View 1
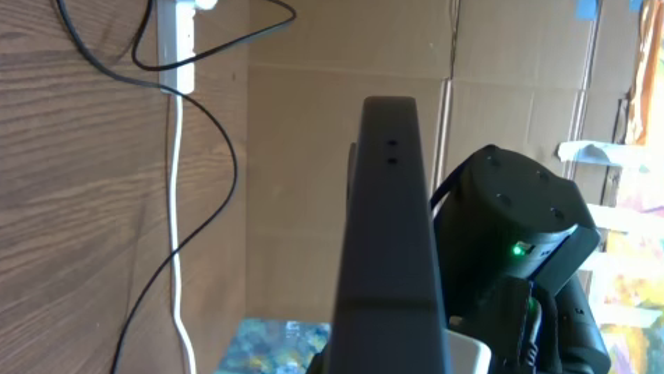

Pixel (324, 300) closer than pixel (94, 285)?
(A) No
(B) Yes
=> (A) No
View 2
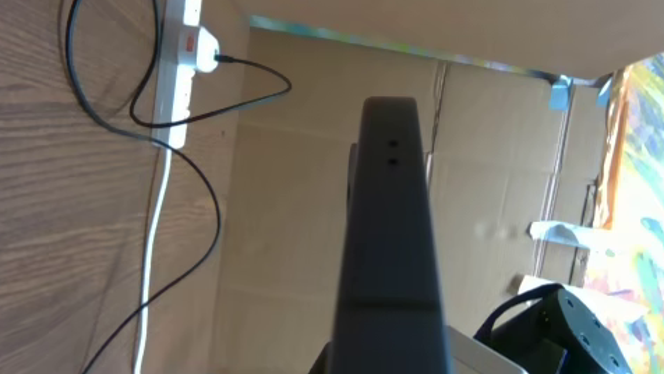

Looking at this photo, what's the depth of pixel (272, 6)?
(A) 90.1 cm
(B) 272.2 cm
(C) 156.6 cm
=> (A) 90.1 cm
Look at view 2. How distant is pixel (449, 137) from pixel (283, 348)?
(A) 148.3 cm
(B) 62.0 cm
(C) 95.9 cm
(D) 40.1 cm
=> (B) 62.0 cm
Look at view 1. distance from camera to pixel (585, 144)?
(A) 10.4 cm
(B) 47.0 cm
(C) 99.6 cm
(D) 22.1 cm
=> (C) 99.6 cm
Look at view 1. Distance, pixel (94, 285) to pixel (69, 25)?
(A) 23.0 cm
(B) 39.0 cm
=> (A) 23.0 cm
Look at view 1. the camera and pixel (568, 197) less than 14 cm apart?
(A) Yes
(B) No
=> (B) No
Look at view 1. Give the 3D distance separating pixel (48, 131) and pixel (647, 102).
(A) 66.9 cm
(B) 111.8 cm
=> (B) 111.8 cm
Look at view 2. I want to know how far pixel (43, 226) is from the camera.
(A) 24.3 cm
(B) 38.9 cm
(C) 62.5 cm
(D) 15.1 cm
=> (B) 38.9 cm
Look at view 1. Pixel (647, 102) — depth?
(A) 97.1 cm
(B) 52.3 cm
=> (A) 97.1 cm
